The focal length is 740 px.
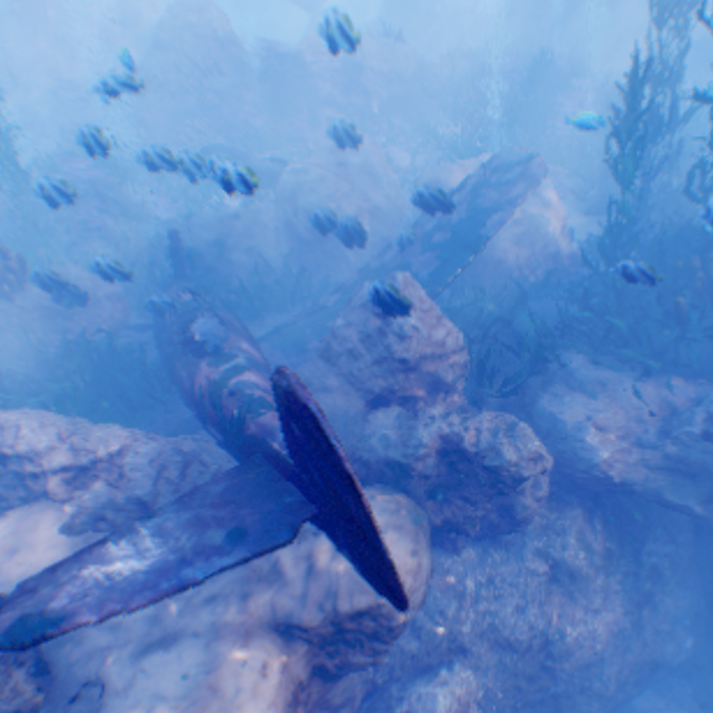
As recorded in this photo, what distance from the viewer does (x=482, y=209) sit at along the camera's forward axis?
13009mm

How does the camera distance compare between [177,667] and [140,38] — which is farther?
[140,38]

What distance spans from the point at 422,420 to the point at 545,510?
288 cm

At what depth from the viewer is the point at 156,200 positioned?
2137 cm

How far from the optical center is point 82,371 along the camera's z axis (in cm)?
1248

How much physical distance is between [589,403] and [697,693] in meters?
5.71

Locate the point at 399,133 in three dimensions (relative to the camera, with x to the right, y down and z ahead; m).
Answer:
(1.49, -6.60, 23.37)

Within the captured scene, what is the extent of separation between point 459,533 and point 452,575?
0.97 meters

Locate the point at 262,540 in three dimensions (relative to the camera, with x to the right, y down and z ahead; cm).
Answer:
(-70, 146, 586)

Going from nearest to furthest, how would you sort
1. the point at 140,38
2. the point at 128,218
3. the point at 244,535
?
the point at 244,535
the point at 128,218
the point at 140,38

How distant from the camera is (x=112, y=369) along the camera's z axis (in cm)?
1285

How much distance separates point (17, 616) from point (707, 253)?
1183 centimetres

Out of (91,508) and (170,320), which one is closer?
(91,508)

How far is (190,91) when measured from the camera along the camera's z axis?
2449cm

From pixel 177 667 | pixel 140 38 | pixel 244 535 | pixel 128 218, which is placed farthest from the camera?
pixel 140 38

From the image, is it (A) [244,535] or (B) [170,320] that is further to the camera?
(B) [170,320]

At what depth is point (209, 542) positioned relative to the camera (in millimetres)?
6062

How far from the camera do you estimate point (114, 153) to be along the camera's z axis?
23161mm

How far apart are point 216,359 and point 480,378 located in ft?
13.8

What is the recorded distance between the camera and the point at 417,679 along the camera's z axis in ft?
29.5

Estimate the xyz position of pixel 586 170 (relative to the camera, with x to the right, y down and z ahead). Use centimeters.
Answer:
(664, -524, 2097)

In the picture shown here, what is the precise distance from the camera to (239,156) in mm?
19381

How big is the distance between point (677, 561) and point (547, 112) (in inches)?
692
